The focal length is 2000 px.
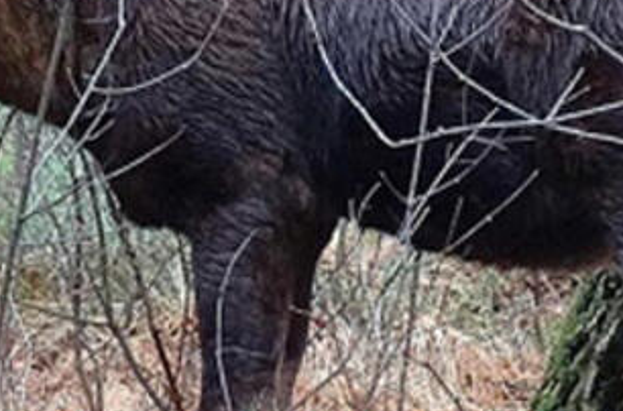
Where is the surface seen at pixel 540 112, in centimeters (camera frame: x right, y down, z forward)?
(56, -22, 486)

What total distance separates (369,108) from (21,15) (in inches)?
38.7

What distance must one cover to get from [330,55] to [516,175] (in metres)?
0.56

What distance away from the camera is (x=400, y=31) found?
5.04 metres

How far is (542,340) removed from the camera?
26.5 feet

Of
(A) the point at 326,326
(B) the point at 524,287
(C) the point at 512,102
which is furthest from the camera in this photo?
(B) the point at 524,287

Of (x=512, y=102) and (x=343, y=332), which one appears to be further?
(x=343, y=332)

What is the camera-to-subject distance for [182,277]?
26.4 feet

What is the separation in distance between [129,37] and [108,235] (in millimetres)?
2656

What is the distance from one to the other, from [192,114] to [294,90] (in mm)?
269

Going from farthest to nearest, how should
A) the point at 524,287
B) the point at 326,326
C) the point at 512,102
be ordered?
the point at 524,287 → the point at 326,326 → the point at 512,102

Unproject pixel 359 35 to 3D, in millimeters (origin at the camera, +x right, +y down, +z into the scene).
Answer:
(122, -433, 5095)

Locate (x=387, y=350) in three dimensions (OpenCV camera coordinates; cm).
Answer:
(22, 41, 572)

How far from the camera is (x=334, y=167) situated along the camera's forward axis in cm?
523

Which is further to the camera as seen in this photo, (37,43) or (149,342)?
(149,342)

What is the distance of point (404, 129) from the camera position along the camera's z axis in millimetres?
5098

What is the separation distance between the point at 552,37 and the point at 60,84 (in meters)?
1.35

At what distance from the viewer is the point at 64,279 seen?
7003 millimetres

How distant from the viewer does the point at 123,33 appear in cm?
513

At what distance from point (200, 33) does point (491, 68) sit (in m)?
0.76

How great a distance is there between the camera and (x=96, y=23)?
517 centimetres

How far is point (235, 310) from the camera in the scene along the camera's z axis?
5.24 metres

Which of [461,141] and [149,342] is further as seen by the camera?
[149,342]
